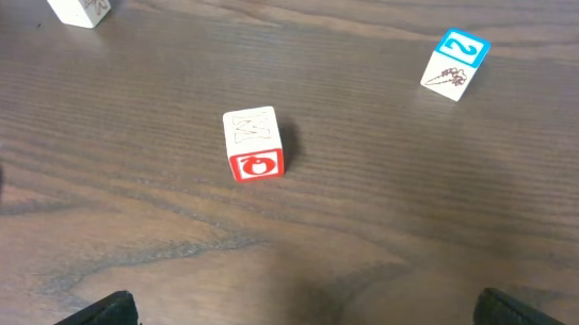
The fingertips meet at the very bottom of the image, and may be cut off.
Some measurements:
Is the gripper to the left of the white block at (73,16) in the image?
No
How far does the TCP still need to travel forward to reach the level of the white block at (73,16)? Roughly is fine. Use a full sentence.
The fingertips would draw level with the white block at (73,16) after a forward move of 9 inches.
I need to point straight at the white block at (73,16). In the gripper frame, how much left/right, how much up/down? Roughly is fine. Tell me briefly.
The gripper should go 7 inches left and 3 inches up.
